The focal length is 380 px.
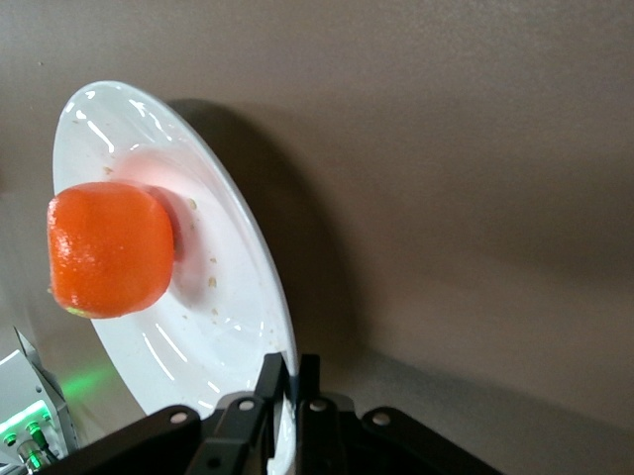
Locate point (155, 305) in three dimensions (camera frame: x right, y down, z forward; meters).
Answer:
(-0.111, 0.045, 0.258)

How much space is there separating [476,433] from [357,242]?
8.3 cm

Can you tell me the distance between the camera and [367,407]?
0.171 metres

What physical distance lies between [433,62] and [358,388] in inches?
5.26

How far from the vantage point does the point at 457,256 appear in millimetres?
124

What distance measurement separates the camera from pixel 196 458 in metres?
0.088

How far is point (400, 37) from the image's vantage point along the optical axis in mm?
114

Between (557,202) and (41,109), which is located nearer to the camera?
(557,202)

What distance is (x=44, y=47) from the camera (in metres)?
0.266

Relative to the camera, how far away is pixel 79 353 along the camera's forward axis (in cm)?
45.5

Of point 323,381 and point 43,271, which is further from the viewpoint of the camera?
point 43,271

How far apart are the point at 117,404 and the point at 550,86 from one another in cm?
48.5

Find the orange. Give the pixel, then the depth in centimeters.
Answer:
(109,248), 18.5 centimeters

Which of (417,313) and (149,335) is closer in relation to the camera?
(417,313)

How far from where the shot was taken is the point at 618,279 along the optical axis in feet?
0.322

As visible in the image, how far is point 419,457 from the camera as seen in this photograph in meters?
0.094

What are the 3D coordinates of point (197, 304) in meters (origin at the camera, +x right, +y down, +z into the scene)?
(-0.072, 0.038, 0.225)

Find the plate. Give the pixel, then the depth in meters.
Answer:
[214, 327], 0.220 meters

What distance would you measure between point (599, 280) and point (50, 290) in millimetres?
531
